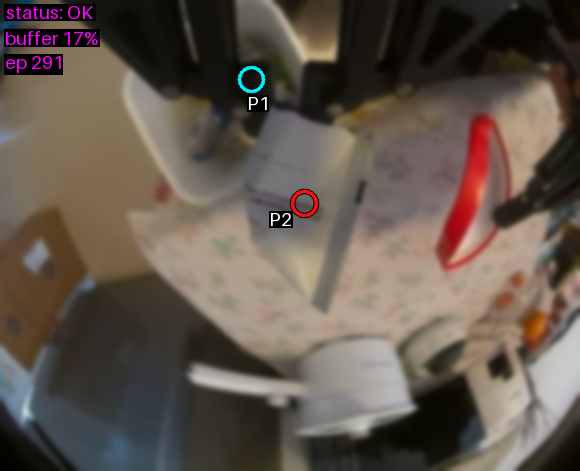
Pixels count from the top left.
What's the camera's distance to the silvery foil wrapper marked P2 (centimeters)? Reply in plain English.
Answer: Looks like 8.4 centimetres.
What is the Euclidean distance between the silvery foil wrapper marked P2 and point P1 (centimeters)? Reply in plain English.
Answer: It's about 4.9 centimetres.
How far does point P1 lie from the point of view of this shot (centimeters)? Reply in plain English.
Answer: The depth is 6.3 centimetres.
